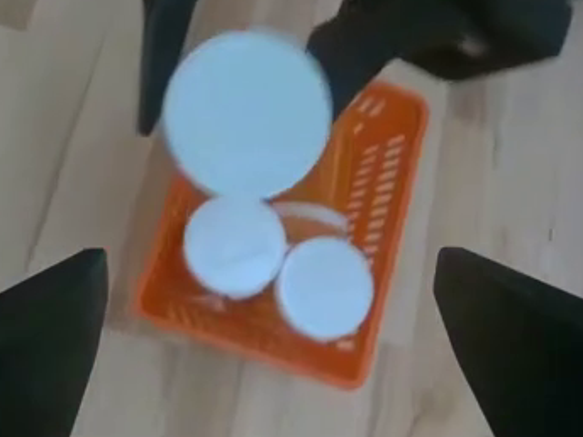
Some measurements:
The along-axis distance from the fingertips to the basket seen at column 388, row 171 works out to 0.176 m.
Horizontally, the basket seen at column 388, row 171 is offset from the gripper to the right.
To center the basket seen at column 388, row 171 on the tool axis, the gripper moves 0.078 m to the right and 0.045 m down.
